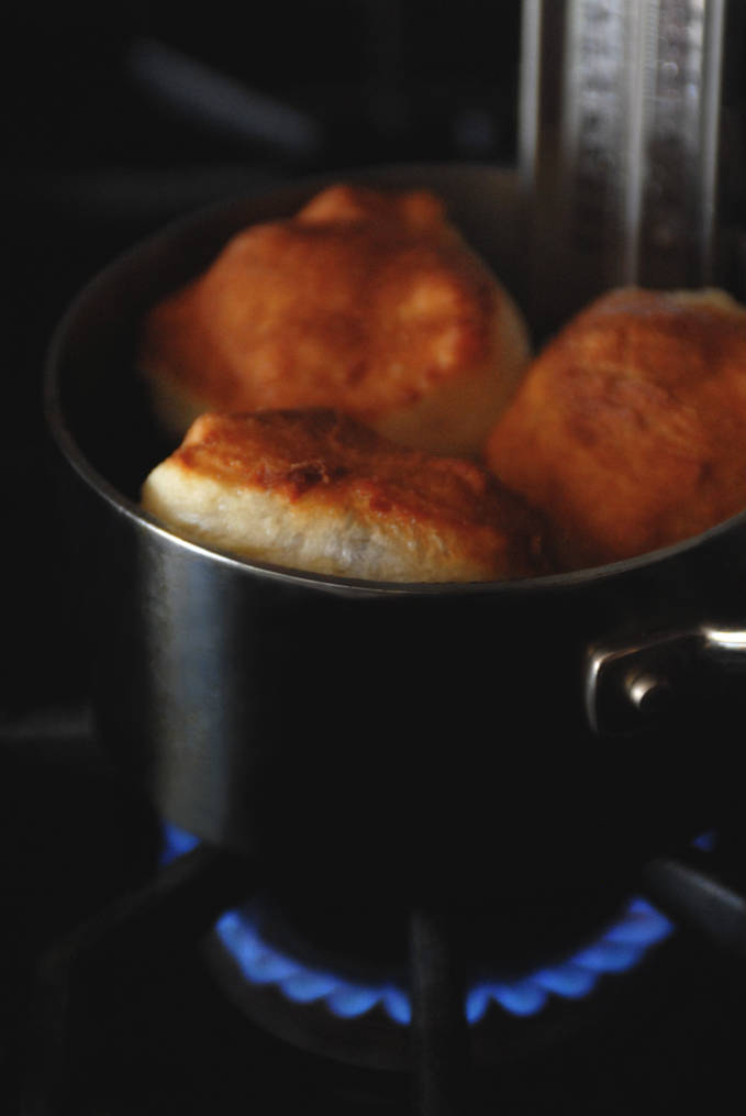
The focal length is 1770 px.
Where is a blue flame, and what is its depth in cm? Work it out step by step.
Location: (393, 1000)
Opposite edges: (229, 951), (666, 938)
Apparent size = √((666 − 229)² + (951 − 938)²) = 437 px
Actual size ≈ 10.1 cm
Depth = focal length × actual size / apparent size = 1770 × 10.1 / 437 = 40.9 cm
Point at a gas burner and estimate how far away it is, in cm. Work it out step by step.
Location: (380, 991)
Opposite edges: (215, 973), (639, 964)
Apparent size = √((639 − 215)² + (973 − 964)²) = 424 px
Actual size ≈ 9.7 cm
Depth = focal length × actual size / apparent size = 1770 × 9.7 / 424 = 40.5 cm
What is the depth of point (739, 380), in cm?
39.0
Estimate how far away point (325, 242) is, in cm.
43.2
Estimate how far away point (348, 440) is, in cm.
37.0
